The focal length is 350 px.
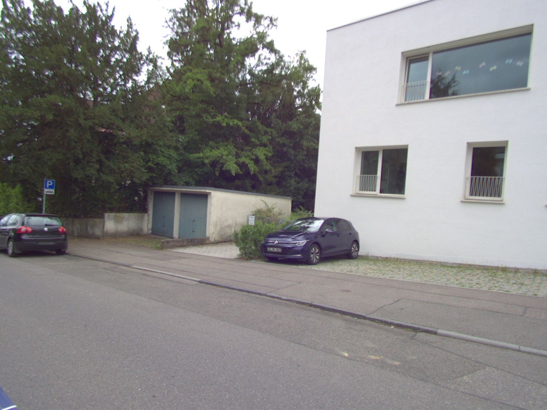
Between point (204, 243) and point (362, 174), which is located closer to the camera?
point (362, 174)

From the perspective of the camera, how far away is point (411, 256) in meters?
12.7

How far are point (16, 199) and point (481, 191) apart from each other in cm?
2820

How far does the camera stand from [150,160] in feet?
57.6

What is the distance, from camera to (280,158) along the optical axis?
83.7ft

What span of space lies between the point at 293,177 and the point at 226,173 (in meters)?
6.02

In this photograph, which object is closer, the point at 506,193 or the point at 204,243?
the point at 506,193

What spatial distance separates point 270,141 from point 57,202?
45.1 feet

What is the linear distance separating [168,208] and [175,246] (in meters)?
4.42

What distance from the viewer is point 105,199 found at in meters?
17.1

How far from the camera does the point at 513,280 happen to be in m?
8.42

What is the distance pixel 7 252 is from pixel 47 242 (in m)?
1.27

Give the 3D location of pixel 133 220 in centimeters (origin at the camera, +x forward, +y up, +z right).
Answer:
(1848, -83, -756)

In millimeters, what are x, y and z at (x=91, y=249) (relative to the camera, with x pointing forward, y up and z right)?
(13827, -1759, -7421)

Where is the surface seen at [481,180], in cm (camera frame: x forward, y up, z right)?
(1169, 77, 675)

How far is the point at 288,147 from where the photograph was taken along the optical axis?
2467cm

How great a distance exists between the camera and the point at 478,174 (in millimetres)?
11824

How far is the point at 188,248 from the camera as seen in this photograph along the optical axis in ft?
47.2

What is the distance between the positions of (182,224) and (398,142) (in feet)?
35.0

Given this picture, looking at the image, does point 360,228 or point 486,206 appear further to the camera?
point 360,228

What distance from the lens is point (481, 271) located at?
992 cm

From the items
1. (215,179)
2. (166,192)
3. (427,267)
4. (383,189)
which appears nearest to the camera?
(427,267)

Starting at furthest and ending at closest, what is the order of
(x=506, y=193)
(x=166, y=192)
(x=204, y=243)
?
(x=166, y=192), (x=204, y=243), (x=506, y=193)
